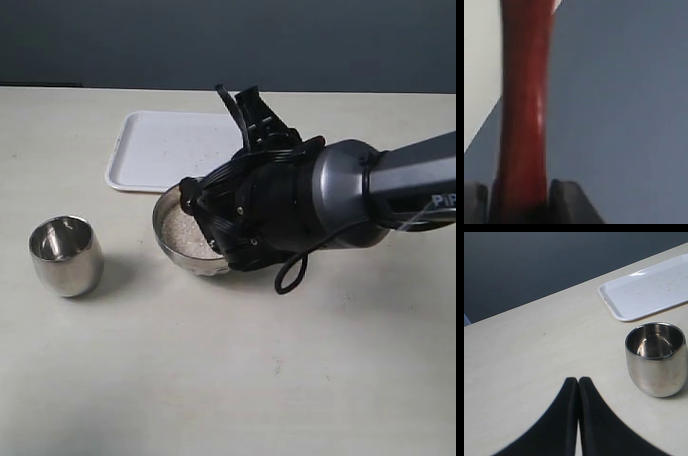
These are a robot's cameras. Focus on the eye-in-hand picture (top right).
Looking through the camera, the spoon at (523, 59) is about 8.8 cm away.
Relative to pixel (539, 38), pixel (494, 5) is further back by 27.6 cm.
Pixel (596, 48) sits 74.8 cm from the camera.
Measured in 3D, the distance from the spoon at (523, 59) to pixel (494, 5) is 28.7 cm.
